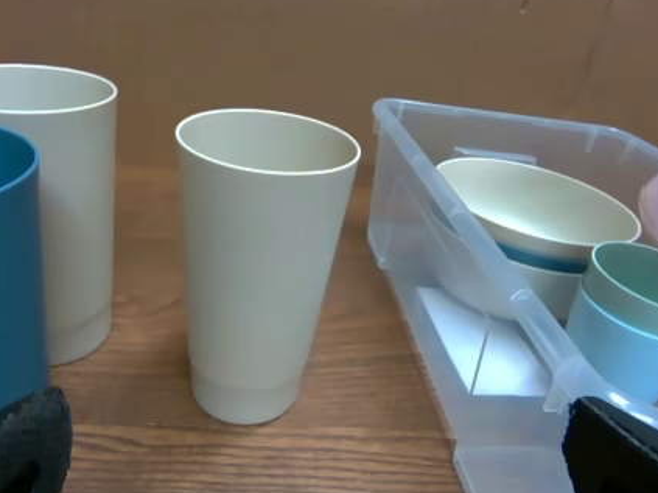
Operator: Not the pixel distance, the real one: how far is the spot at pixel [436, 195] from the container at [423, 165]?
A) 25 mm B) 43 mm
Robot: B
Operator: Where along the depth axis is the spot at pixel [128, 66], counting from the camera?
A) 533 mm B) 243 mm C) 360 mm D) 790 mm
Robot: A
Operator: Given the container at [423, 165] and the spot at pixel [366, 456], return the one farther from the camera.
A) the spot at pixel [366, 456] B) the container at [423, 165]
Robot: B
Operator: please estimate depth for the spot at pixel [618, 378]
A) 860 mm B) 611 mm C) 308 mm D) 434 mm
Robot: C
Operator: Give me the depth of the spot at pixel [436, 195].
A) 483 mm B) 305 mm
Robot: B
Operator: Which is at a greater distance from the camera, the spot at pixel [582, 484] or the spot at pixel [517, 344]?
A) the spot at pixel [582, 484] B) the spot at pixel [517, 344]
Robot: B
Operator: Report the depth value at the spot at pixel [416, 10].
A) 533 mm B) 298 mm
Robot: A
